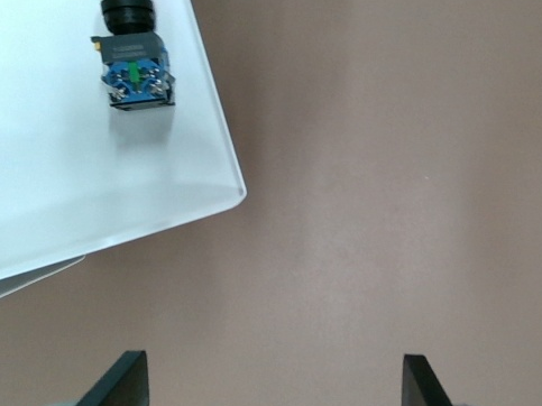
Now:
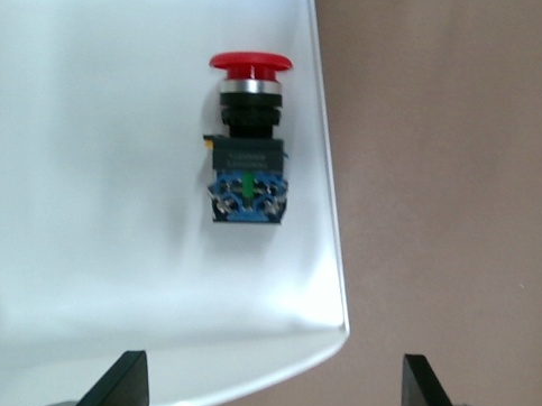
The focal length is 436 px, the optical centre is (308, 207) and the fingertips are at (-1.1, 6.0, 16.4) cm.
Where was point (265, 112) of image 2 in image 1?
[137, 11]
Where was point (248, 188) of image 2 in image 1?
[134, 74]
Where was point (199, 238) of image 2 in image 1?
[109, 137]
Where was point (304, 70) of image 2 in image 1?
out of view
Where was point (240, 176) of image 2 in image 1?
[126, 66]
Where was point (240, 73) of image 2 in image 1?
out of view
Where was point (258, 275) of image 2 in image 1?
[164, 161]
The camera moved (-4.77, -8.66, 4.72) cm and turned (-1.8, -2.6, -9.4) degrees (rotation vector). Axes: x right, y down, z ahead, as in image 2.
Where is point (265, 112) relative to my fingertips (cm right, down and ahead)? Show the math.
Match in image 1: (137, 11)
Lens distortion: small
Corrected for the turn = (137, 11) rotated by (1.8, 2.6, 9.4) degrees = (192, -26)
Parallax in y = -26 - 112 = -138 px
Pixels from centre = -26 - 207 = -233 px
Depth = (focal length · move down - pixels from centre · move ahead) / parallax = (436 · (-8.66) - (-233) · 4.72) / (-138) = (-3775.76 - (-1099.76)) / (-138) = -2676 / (-138) = 19.4 cm
Right of the camera = (x - centre x) · depth / focal length = (265 - 308) · 19.4 / 436 = -1.9 cm
Down from the camera = (y - centre y) · depth / focal length = (112 - 207) · 19.4 / 436 = -4.2 cm
From the fingertips = (right, down, depth) - fingertips = (-1.9, -4.2, 19.4) - (-1.1, 6.0, 16.4) = (-0.8, -10.2, 3.0) cm
Between the fingers? no
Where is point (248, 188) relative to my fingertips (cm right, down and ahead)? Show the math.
Match in image 1: (134, 74)
Lens distortion: small
Corrected for the turn = (134, 74) rotated by (1.8, 2.6, 9.4) degrees = (180, 36)
Parallax in y = 36 - 188 = -152 px
Pixels from centre = 36 - 207 = -171 px
Depth = (focal length · move down - pixels from centre · move ahead) / parallax = (436 · (-8.66) - (-171) · 4.72) / (-152) = (-3775.76 - (-807.12)) / (-152) = -2968.64 / (-152) = 19.5 cm
Right of the camera = (x - centre x) · depth / focal length = (248 - 308) · 19.5 / 436 = -2.7 cm
Down from the camera = (y - centre y) · depth / focal length = (188 - 207) · 19.5 / 436 = -0.8 cm
From the fingertips = (right, down, depth) - fingertips = (-2.7, -0.8, 19.5) - (-1.1, 6.0, 16.4) = (-1.6, -6.8, 3.1) cm
Between the fingers? no
